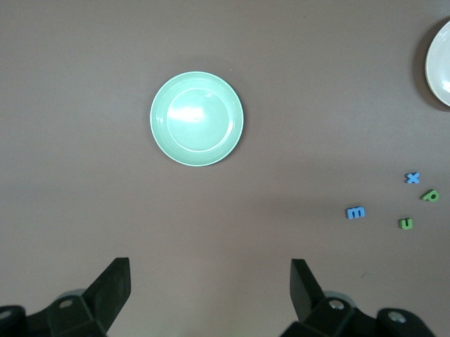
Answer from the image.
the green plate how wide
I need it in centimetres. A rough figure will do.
20 centimetres, roughly.

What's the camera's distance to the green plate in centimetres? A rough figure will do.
I'd say 60 centimetres.

